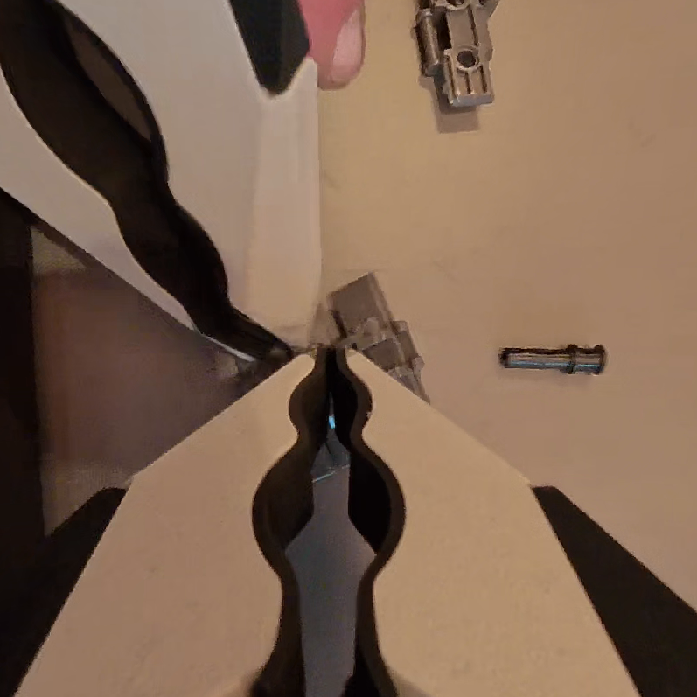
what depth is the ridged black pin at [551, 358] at 17.0 cm
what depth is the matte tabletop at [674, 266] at 18.8 cm
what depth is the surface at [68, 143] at 11.9 cm
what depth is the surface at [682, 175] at 19.4 cm
